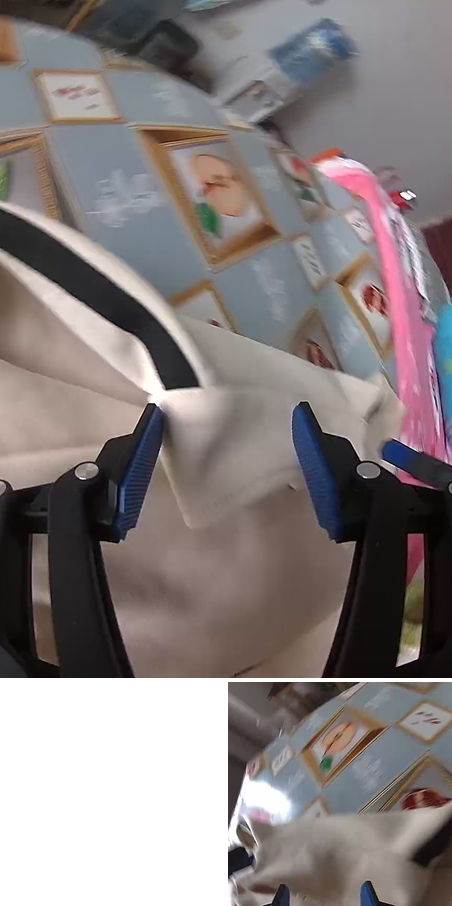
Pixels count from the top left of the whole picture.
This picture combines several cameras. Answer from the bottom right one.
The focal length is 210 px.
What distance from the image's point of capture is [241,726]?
1.54 meters

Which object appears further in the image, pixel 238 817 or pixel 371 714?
pixel 238 817

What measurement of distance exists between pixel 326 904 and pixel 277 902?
106mm

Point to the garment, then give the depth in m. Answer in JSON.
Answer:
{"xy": [392, 871], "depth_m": 0.145}

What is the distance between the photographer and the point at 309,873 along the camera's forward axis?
18.3 cm

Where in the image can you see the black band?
(441, 838)

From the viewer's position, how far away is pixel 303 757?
14.21 inches

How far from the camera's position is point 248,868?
218 mm

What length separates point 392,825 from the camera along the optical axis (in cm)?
16.8

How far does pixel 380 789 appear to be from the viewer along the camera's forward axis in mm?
229

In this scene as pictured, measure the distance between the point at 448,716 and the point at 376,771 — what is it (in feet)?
0.40

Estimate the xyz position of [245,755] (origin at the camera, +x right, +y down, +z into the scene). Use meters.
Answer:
(-0.723, -0.329, 1.473)

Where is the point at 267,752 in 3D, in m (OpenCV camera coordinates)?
(-0.174, -0.109, 0.479)

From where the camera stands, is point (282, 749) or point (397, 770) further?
point (282, 749)

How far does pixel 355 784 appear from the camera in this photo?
25.5 cm

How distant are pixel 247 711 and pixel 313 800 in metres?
1.47

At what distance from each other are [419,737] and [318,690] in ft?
5.28

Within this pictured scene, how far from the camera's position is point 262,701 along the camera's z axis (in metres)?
1.46

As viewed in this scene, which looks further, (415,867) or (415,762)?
(415,762)
